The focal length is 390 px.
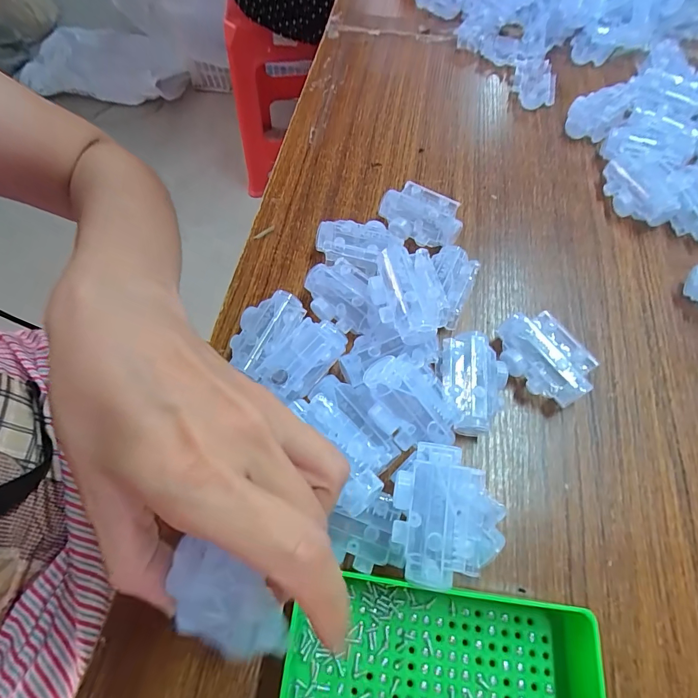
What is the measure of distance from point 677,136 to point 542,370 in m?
0.272

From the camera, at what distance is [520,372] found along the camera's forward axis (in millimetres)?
274

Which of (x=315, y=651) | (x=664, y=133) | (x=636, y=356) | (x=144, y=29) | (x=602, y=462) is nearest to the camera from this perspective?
(x=315, y=651)

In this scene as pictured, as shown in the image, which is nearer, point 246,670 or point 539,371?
point 246,670

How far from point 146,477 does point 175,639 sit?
16.5 centimetres

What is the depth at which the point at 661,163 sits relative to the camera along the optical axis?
342 millimetres

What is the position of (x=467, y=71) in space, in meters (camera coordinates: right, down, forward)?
(0.137, -0.320, 0.452)

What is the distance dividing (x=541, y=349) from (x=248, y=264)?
0.239 meters

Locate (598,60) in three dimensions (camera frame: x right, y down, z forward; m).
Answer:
(0.277, -0.320, 0.434)

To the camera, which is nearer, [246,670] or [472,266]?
[246,670]

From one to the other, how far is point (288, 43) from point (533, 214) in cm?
80.9

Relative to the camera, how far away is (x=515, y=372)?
0.276 m

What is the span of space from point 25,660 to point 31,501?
0.123 m

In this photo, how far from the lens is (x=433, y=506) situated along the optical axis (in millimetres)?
201

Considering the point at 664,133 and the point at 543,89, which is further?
the point at 543,89

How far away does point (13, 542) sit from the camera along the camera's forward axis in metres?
0.314

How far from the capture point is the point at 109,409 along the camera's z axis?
0.435 ft

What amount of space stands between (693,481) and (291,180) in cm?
39.6

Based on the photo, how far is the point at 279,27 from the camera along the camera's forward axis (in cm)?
84.1

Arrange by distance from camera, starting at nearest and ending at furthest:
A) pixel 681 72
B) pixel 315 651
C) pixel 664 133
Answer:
pixel 315 651 → pixel 664 133 → pixel 681 72

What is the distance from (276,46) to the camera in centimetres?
88.3

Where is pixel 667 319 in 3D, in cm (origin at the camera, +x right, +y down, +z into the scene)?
(24.5, -2.3, 30.2)

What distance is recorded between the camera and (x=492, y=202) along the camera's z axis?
14.04 inches
